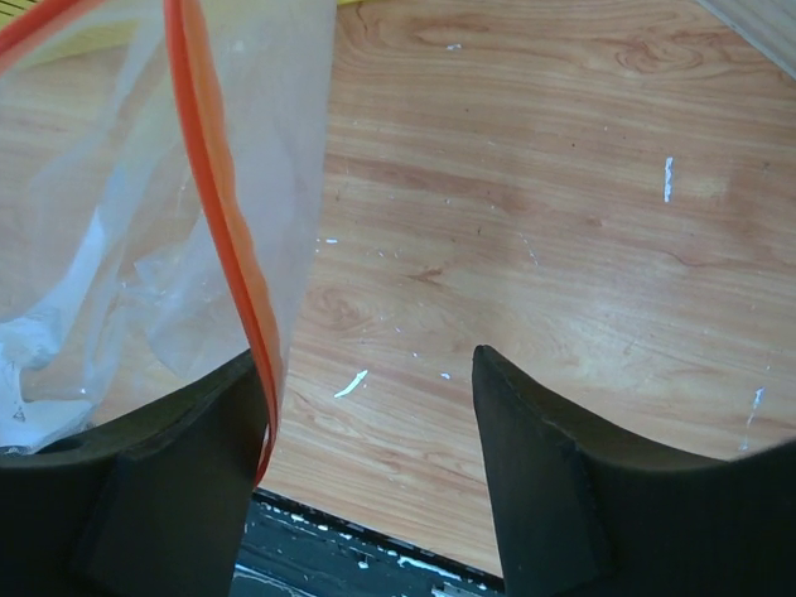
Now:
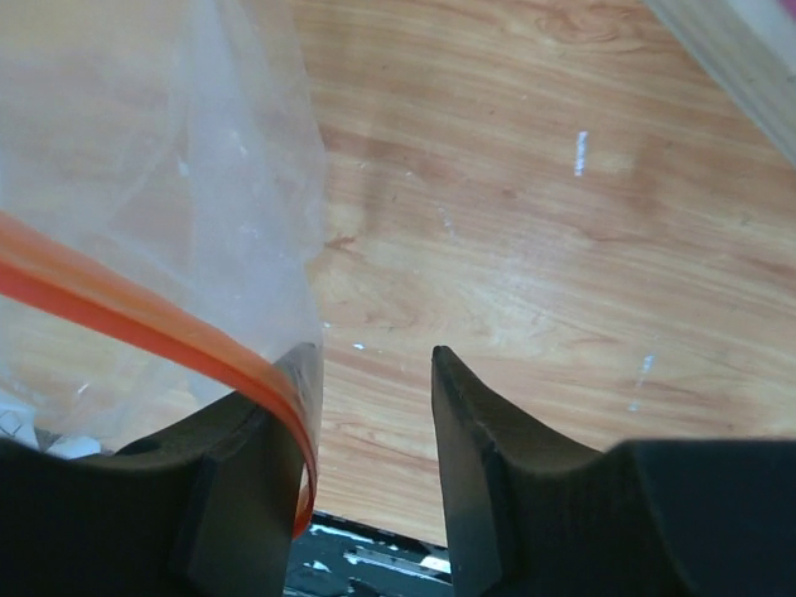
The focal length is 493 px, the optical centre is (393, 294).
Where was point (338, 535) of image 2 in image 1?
[426, 569]
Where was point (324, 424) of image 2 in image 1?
[412, 453]
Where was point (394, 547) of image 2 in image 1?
[482, 586]
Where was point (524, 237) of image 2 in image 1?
[611, 265]
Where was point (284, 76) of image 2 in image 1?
[375, 124]
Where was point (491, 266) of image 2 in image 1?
[578, 295]
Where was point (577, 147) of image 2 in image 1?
[664, 172]
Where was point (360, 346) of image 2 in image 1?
[447, 375]
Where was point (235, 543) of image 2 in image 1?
on the gripper
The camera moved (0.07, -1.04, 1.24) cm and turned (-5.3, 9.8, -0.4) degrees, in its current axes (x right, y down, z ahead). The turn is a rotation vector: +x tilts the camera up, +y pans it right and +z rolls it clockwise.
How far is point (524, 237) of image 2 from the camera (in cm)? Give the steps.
Match in image 1: (611, 265)
Lens distortion: small
Without the rotation = (611, 265) rotated by (5.3, -9.8, 0.4) degrees = (518, 223)
Shift in y = 223 − 237 = -14 px
Pixels from centre = 223 − 294 = -71 px
Depth = (focal length × move down − pixels from centre × move ahead) ÷ shift = (493 × (-1.04) − (-71) × 1.24) ÷ (-14) = (-512.72 − (-88.04)) ÷ (-14) = -424.68 ÷ (-14) = 30.3 cm
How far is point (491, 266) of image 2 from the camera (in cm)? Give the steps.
Match in image 1: (578, 295)
Lens distortion: small
Without the rotation = (578, 295) rotated by (5.3, -9.8, 0.4) degrees = (487, 251)
Shift in y = 251 − 266 = -15 px
Pixels from centre = 251 − 294 = -43 px
Depth = (focal length × move down − pixels from centre × move ahead) ÷ shift = (493 × (-1.04) − (-43) × 1.24) ÷ (-15) = (-512.72 − (-53.32)) ÷ (-15) = -459.4 ÷ (-15) = 30.6 cm
